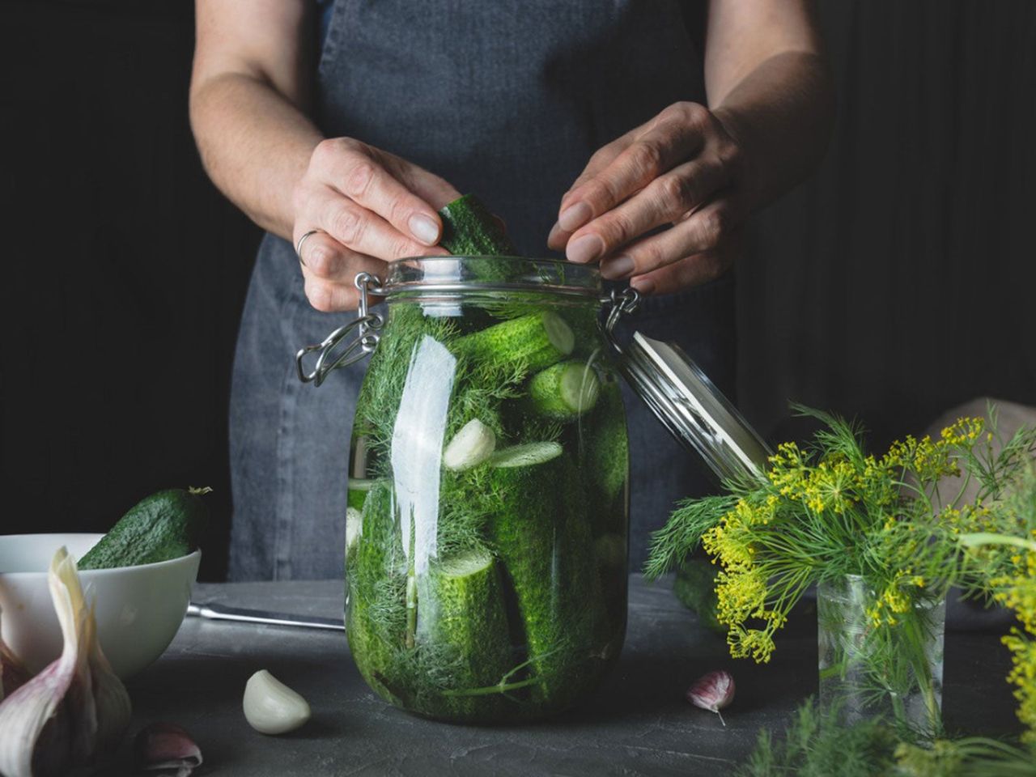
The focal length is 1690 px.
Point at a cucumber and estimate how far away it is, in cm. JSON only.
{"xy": [548, 572], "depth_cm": 75.8}
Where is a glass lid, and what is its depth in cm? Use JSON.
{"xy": [693, 408], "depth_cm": 81.5}
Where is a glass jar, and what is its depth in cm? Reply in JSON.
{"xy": [496, 481], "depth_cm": 74.6}
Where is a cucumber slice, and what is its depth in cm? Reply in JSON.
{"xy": [519, 342], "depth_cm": 76.2}
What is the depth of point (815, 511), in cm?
75.4
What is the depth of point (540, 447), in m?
0.758
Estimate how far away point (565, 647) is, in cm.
76.8
